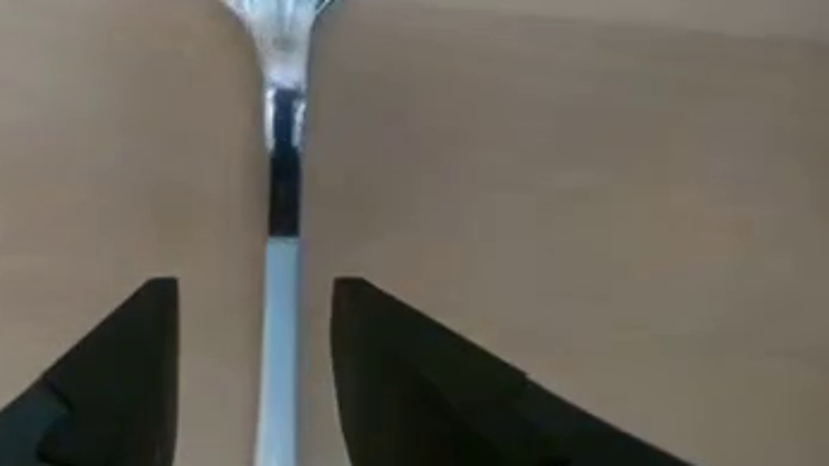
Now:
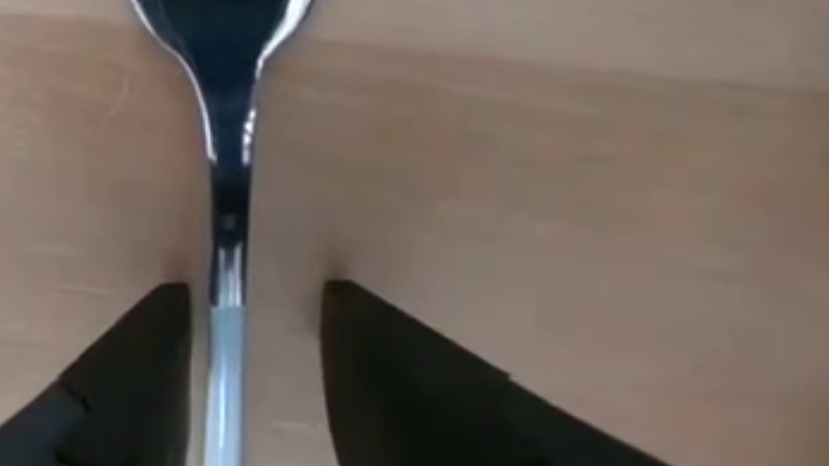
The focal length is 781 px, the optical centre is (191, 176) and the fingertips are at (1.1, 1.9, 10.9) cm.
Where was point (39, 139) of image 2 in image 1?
[115, 94]
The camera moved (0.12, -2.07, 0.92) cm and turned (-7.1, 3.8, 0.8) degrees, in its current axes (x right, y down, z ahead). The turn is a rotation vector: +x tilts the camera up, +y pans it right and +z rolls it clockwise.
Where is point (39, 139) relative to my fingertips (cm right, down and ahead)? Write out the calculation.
In image 1: (115, 94)
Lens distortion: small
With the camera's turn undone = (115, 94) rotated by (7.1, -3.8, -0.8) degrees = (58, -5)
Shift in y = -5 - 139 = -144 px
Pixels from centre = -5 - 176 = -181 px
Depth = (focal length × move down - pixels from centre × move ahead) / shift = (781 × (-2.07) - (-181) × 0.92) / (-144) = (-1616.67 - (-166.52)) / (-144) = -1450.15 / (-144) = 10.1 cm
Right of the camera = (x - centre x) × depth / focal length = (39 - 191) × 10.1 / 781 = -2.0 cm
Down from the camera = (y - centre y) × depth / focal length = (139 - 176) × 10.1 / 781 = -0.5 cm
From the fingertips = (right, down, depth) - fingertips = (-2.0, -0.5, 10.1) - (1.1, 1.9, 10.9) = (-3.1, -2.4, -0.8) cm
Would closing now pinch that exact spot? no
